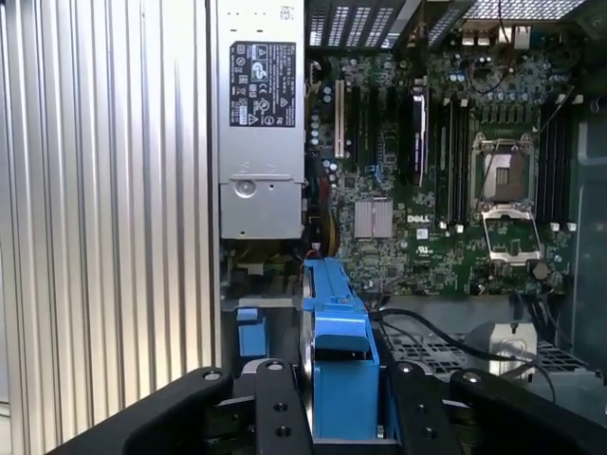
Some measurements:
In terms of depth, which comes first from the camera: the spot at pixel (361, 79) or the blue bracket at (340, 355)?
The blue bracket at (340, 355)
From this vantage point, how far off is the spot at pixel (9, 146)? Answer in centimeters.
44.0 centimeters
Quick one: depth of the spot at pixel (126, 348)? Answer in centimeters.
46.0 centimeters
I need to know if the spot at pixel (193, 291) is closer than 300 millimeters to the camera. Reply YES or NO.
NO
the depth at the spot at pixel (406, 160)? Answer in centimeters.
38.6 centimeters
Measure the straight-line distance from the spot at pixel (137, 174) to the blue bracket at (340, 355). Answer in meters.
0.404 meters
